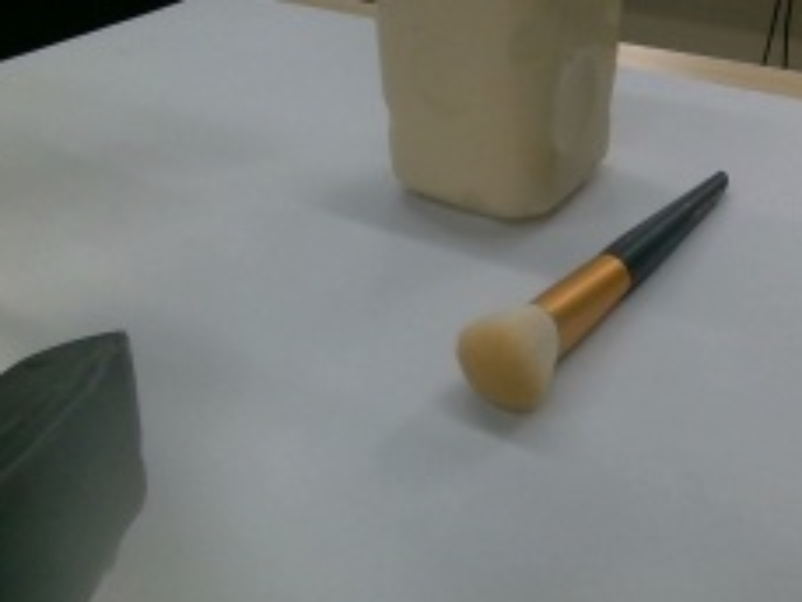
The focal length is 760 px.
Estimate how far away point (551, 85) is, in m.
0.282
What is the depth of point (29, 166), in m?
0.393
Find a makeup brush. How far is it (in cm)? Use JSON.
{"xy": [523, 337], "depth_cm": 22.1}
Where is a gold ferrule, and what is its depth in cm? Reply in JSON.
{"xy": [579, 299], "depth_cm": 25.0}
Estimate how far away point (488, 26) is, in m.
0.269
